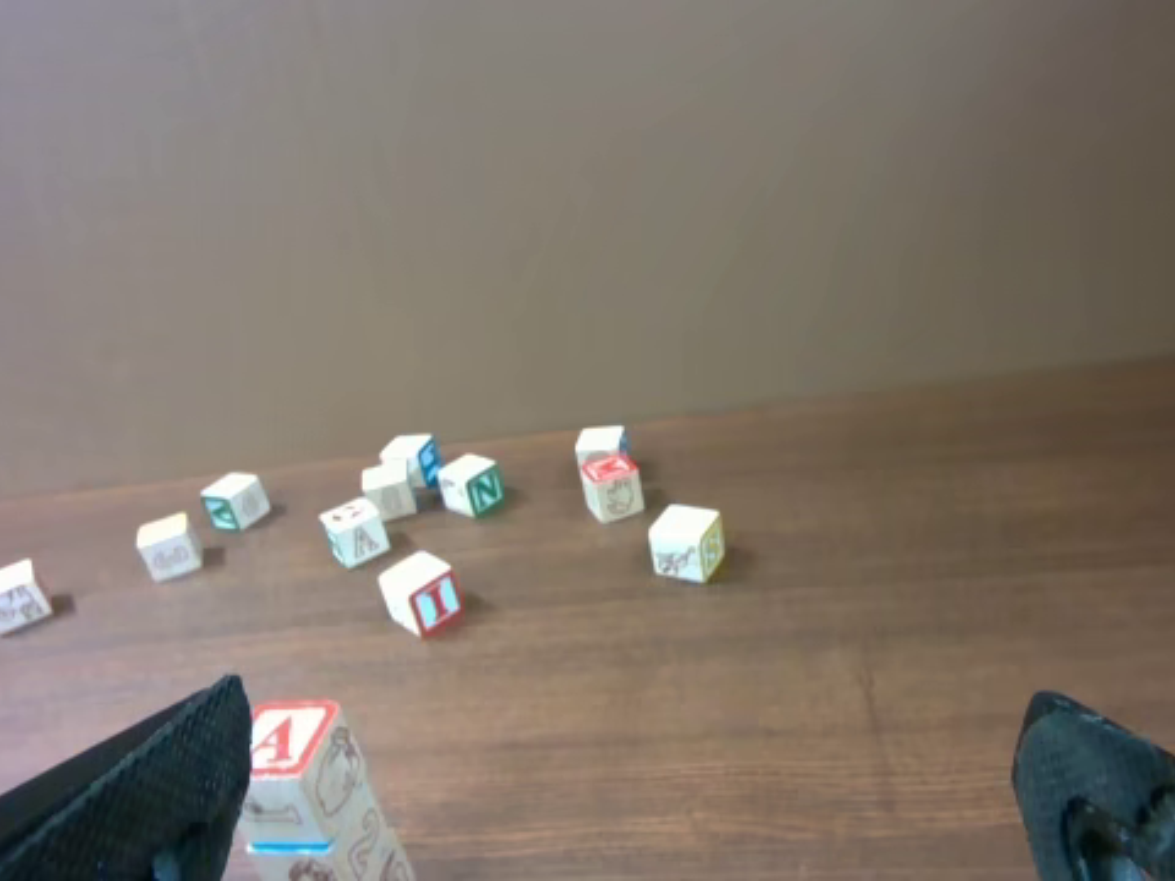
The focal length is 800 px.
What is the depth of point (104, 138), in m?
0.563
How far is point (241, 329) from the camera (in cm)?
62.4
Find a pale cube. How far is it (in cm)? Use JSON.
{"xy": [8, 591], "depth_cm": 49.0}
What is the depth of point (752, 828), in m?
0.293
